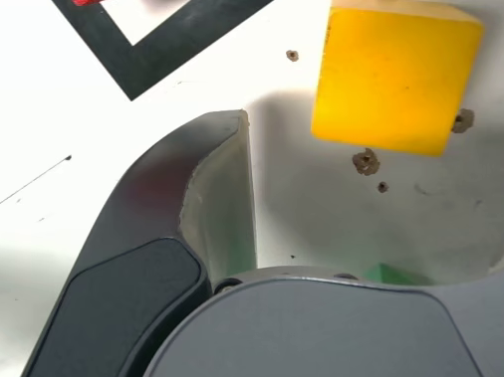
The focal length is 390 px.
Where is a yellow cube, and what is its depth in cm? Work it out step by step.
Position in the image: (397, 62)
Endpoints: (322, 61), (465, 85)
Span in the image = sqrt((465 - 322)**2 + (85 - 61)**2) = 145 px
Real span ~ 4.0 cm
Depth = focal length * real span / span in the image = 390 * 4.0 / 145 = 10.8 cm
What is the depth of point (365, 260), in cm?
19.1
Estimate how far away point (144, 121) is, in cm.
18.1
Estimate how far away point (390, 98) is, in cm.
11.2
